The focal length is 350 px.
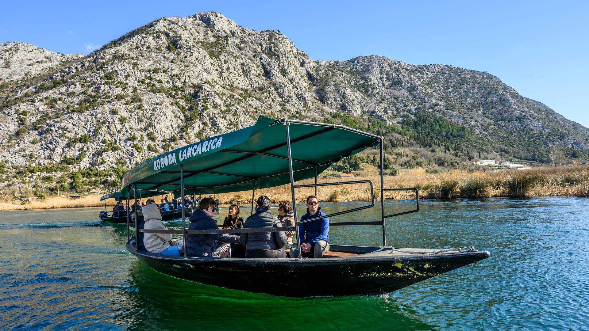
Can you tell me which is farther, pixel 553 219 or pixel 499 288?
pixel 553 219

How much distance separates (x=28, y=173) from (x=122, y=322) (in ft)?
205

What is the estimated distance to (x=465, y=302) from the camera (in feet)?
20.2

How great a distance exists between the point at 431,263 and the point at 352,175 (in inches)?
2343

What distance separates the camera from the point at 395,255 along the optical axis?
17.0 ft

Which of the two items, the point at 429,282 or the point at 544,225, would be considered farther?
the point at 544,225

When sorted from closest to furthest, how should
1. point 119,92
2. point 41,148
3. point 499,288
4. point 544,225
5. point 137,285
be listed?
point 499,288 < point 137,285 < point 544,225 < point 41,148 < point 119,92

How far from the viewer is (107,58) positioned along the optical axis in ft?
257

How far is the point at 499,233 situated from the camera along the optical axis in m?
12.5

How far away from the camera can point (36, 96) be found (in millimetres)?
68125

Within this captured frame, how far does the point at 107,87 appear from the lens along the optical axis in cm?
7081

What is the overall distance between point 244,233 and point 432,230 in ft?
32.4

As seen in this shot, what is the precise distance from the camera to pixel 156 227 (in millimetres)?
7957

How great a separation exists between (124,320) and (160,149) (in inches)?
2566

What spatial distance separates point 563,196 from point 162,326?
26.5m

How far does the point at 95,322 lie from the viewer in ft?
19.6

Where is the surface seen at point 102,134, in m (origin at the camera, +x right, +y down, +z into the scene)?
(-35.06, -5.75, 63.59)

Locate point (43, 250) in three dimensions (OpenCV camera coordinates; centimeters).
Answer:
(-992, 337, 1374)

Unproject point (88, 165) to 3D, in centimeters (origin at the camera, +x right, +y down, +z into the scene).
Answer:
(-3529, -8, 5953)

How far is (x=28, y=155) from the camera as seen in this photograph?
5766 centimetres

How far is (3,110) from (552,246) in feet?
271

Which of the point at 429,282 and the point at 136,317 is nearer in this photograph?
the point at 136,317

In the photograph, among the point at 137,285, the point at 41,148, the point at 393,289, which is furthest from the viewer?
the point at 41,148
